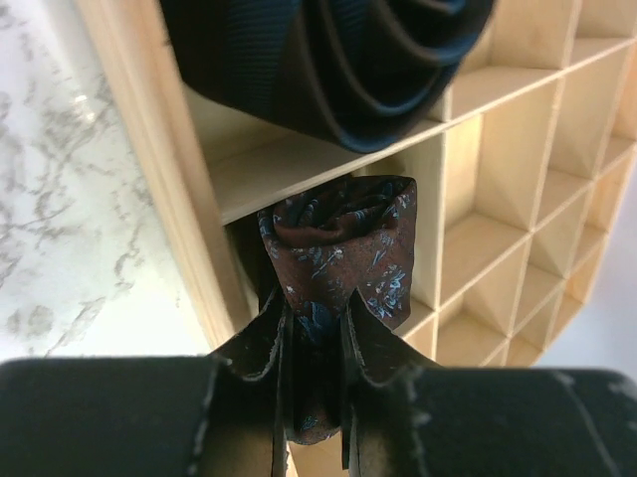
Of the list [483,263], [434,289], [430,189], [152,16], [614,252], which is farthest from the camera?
[614,252]

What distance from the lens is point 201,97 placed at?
0.139m

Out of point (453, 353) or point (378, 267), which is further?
point (453, 353)

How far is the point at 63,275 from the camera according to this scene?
0.135m

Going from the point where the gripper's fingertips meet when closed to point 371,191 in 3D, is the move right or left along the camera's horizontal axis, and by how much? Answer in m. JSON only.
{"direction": "right", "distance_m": 0.021}

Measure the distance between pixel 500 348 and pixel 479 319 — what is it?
0.030 m

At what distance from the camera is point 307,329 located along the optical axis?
0.118 meters

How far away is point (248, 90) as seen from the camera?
0.106 metres

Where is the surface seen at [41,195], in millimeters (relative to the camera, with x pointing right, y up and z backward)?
(-89, 14, -122)

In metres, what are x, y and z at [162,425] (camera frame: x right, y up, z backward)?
(-0.013, -0.015, -0.031)

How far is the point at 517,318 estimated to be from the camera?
1.161ft

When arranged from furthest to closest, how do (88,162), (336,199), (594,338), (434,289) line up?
(594,338), (434,289), (336,199), (88,162)

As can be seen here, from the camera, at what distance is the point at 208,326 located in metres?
0.168

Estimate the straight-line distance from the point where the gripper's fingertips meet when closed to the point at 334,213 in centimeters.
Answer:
3.0

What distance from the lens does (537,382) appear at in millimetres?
33

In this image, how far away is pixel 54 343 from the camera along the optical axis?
141 millimetres

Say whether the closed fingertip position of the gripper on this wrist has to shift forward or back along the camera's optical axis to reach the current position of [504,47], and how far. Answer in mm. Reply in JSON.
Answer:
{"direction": "forward", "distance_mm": 81}

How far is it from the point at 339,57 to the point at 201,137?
0.076m

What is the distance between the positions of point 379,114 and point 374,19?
0.027 m

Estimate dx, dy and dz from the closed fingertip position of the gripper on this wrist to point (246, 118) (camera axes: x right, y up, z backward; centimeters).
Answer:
(-2.9, 6.7, -0.4)

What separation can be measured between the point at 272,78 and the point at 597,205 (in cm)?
46.0

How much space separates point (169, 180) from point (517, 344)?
457 millimetres

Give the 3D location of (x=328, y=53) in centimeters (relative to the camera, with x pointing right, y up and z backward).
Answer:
(0.1, 4.2, -8.7)

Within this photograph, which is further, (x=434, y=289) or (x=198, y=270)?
(x=434, y=289)

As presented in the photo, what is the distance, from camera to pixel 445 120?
0.162 metres

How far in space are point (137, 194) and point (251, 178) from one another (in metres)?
0.044

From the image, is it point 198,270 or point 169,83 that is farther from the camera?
point 198,270
